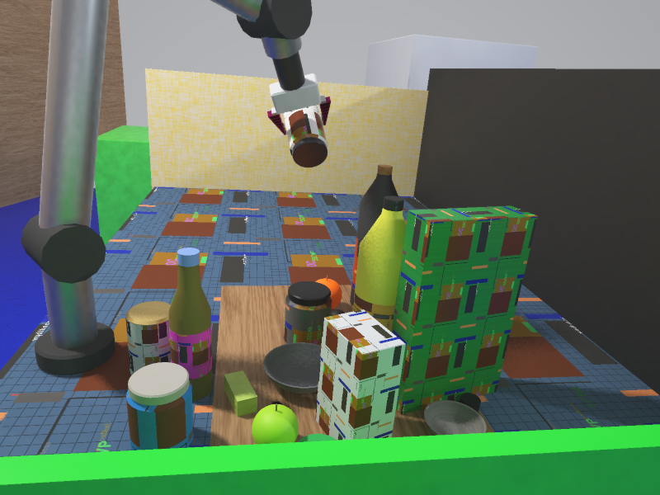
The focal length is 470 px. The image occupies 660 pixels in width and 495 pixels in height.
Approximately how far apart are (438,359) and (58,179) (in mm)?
611

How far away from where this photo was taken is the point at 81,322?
2.459ft

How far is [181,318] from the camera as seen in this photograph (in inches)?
26.06

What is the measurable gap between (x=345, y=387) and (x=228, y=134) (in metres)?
1.476

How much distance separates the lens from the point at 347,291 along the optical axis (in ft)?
3.642

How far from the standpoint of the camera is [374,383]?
1.908ft

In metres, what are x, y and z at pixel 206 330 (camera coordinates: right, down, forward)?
(-0.180, 0.121, 0.686)

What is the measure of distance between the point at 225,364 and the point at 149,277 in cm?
40.7

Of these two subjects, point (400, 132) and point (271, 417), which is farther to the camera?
point (400, 132)

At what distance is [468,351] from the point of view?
2.379ft

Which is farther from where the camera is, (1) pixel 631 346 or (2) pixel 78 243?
(1) pixel 631 346

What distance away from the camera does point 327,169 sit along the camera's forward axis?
197.7 cm

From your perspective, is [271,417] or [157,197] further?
[157,197]

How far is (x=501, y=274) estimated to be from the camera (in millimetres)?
694

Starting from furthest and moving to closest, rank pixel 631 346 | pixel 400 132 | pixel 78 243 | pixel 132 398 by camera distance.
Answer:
pixel 400 132 → pixel 631 346 → pixel 78 243 → pixel 132 398

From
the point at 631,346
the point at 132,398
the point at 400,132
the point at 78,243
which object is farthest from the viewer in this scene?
the point at 400,132

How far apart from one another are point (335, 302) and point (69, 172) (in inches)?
21.37

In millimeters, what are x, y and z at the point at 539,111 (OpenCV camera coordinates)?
(523, -339, 1176)

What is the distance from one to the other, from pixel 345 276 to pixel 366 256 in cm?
49.5

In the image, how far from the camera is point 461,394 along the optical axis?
746 millimetres

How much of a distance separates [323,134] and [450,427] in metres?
0.609

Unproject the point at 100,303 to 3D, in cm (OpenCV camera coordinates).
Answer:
(-47.4, 11.5, 97.1)

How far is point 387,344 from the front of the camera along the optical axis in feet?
1.903
